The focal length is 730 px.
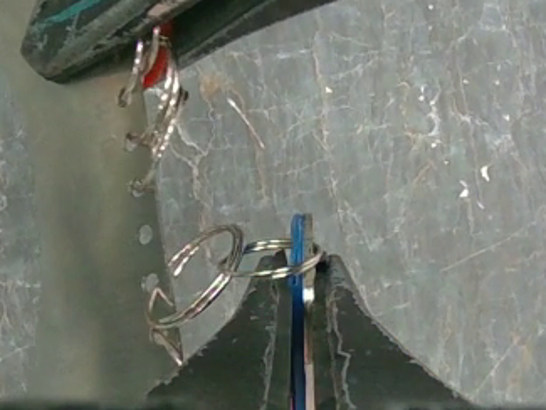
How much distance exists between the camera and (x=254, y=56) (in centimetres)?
39.2

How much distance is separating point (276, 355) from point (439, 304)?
15.44 inches

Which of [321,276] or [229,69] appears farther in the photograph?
[229,69]

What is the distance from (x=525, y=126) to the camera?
1.692 ft

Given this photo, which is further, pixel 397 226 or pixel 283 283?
pixel 397 226

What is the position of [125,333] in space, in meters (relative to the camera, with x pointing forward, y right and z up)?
(0.144, -0.029, -0.025)

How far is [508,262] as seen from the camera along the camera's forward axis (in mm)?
505

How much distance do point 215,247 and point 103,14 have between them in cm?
24.3

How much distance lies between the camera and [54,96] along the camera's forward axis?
0.536ft

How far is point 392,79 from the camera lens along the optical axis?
1.464 feet

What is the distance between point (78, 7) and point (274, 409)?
10.5 centimetres

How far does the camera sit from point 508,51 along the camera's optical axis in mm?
505

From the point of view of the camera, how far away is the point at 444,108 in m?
0.470

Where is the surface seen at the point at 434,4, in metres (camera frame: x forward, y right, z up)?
(0.465, 0.106, 0.131)

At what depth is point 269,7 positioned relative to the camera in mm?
144

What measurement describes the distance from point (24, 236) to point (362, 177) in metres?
0.196

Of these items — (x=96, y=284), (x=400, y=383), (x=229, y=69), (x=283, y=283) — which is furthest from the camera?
(x=229, y=69)

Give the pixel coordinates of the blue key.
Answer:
(296, 336)
